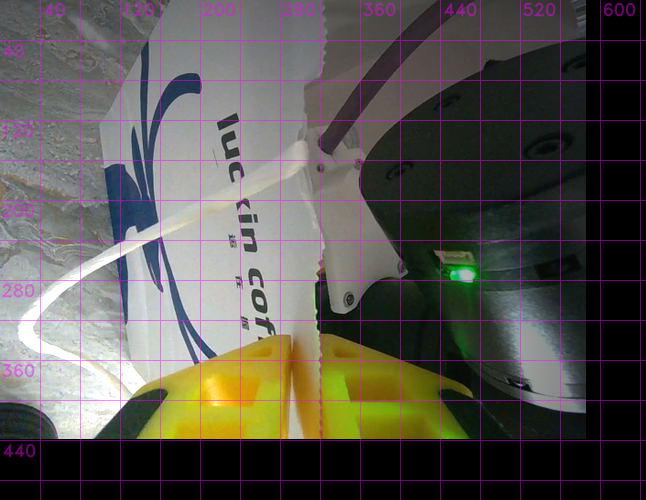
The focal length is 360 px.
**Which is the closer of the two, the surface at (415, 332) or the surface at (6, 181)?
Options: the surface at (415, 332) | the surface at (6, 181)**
the surface at (415, 332)

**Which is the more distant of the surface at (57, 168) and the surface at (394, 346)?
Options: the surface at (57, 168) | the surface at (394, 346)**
the surface at (57, 168)

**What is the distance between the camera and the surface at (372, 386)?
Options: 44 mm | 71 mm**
71 mm

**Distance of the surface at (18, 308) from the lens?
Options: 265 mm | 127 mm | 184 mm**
265 mm

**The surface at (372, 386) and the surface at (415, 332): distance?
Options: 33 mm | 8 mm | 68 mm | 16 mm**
68 mm

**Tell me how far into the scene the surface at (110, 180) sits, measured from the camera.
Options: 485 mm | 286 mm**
286 mm

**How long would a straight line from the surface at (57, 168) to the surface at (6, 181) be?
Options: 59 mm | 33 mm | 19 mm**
33 mm

